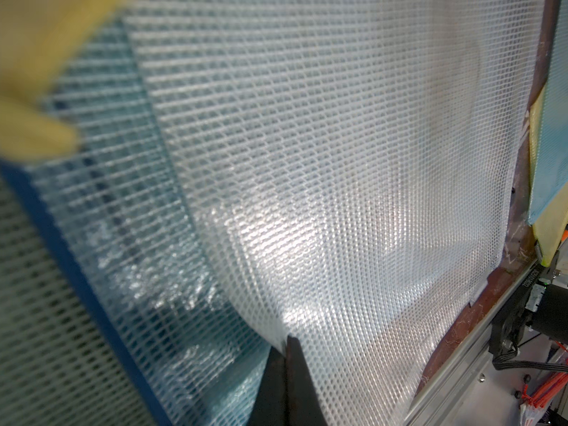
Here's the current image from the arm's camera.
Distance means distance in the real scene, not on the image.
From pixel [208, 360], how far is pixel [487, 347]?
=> 35.9 cm
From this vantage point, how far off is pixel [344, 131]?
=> 8.5 cm
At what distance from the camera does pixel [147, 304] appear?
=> 6.9 cm
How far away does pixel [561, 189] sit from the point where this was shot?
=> 29.4 cm
